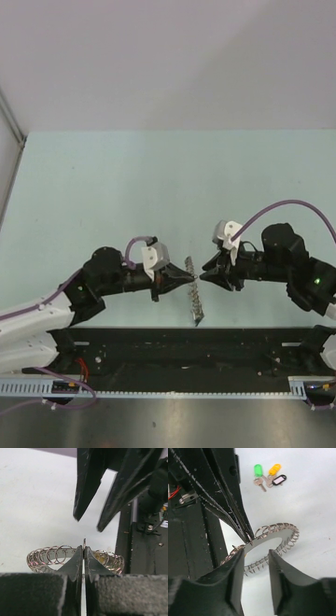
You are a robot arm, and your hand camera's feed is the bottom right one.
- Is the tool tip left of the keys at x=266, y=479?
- Yep
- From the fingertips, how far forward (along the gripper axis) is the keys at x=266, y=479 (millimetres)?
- Approx. 309 mm
